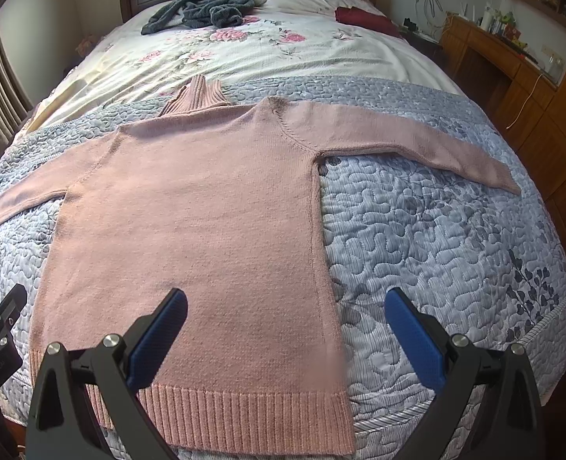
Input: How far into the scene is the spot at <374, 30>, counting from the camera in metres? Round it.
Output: roughly 0.80 metres
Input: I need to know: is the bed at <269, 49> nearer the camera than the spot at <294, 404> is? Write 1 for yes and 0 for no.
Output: 0
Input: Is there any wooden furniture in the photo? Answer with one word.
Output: Yes
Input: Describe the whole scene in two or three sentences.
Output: A pink long-sleeved sweater is spread out on a bed with a quilted grey-blue cover, and white floral bedding lies behind it. Black gripper fingers with blue pads reach in from the bottom of the view. Brown wooden furniture with small items on top stands at the upper right.
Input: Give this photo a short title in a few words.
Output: Pink sweater laid out flat
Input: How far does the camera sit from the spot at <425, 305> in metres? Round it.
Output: roughly 0.23 metres
